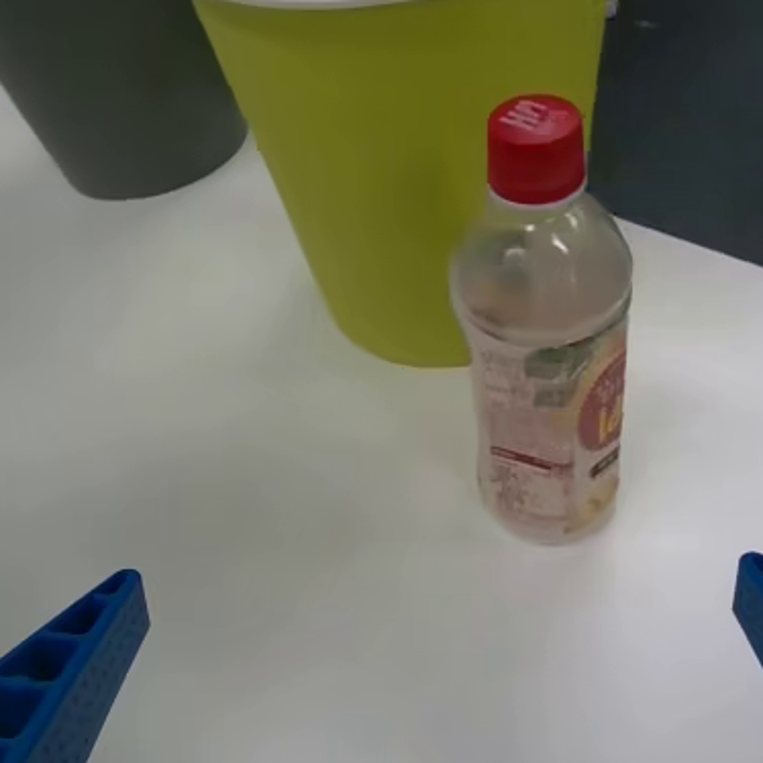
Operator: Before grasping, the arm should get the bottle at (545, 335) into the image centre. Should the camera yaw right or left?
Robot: right
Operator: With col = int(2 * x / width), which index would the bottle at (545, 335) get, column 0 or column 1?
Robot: column 1
